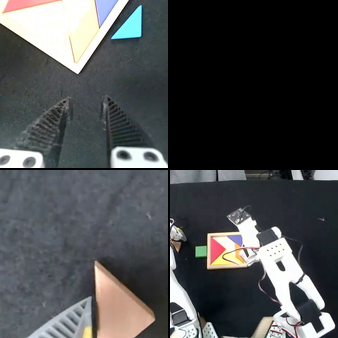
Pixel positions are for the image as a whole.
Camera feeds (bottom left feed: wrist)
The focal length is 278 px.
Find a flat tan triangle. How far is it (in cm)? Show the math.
Pixel: (116, 313)
Opposite edges: (96, 313), (152, 311)
Apparent span = sqrt((152 - 96)**2 + (313 - 311)**2) = 56 px
Real span ~ 2.3 cm
Depth = focal length * real span / apparent span = 278 * 2.3 / 56 = 11.4 cm
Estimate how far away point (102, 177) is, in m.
0.102
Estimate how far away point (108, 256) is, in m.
0.113
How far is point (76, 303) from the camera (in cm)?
11.5
